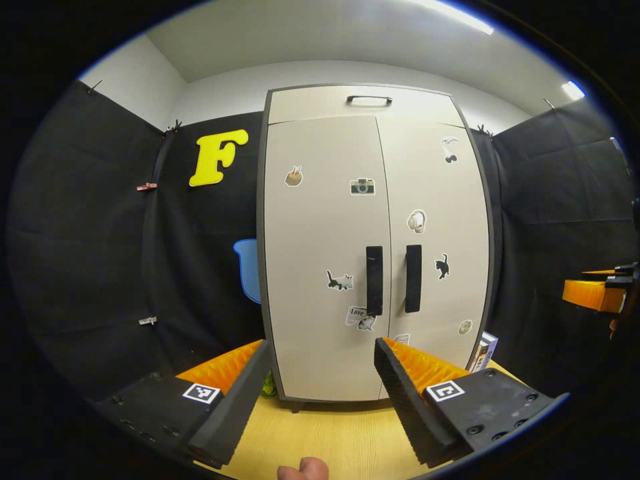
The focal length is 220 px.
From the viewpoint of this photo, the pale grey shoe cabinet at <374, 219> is 16.6 inches away.
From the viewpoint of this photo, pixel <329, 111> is 17.6 inches away.
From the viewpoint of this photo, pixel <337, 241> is 16.9 inches away.
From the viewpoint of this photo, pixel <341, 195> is 17.0 inches away.
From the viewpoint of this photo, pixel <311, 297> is 17.0 inches away.
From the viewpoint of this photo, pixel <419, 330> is 15.9 inches away.
